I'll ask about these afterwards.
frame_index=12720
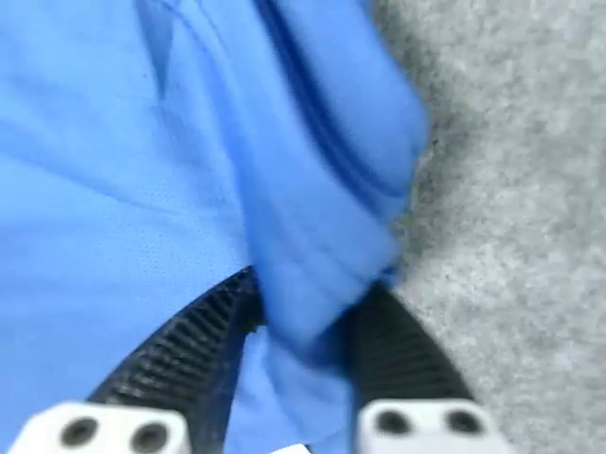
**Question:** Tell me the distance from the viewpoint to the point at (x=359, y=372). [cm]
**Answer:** 8.9cm

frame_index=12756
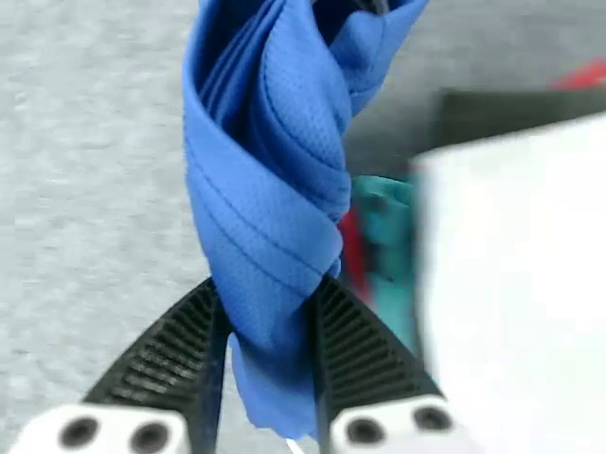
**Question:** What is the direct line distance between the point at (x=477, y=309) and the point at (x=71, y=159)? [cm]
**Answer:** 25.9cm

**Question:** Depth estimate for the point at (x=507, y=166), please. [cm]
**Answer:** 19.1cm

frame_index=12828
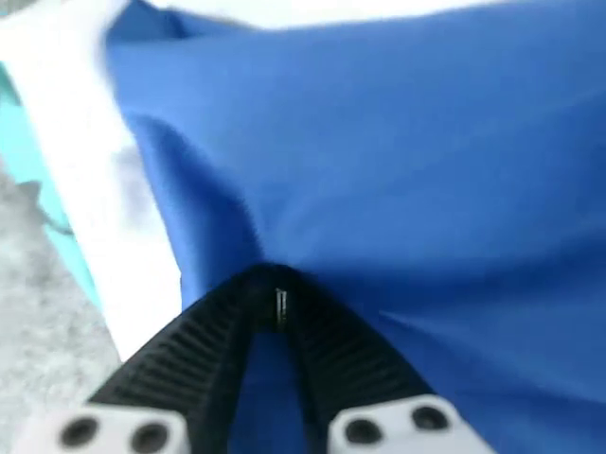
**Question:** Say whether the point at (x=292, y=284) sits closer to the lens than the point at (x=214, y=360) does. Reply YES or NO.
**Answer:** NO

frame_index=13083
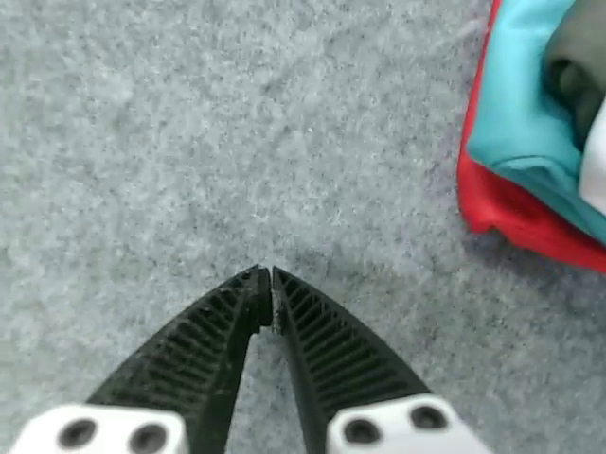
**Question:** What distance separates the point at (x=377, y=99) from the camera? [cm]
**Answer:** 14.0cm

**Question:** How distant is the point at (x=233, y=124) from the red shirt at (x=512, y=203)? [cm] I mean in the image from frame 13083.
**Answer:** 8.7cm

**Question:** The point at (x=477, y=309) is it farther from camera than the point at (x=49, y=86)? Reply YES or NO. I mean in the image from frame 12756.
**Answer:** NO

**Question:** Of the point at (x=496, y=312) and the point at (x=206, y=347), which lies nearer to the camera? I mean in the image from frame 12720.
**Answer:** The point at (x=206, y=347)

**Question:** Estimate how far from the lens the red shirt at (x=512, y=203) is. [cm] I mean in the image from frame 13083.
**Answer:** 12.4cm

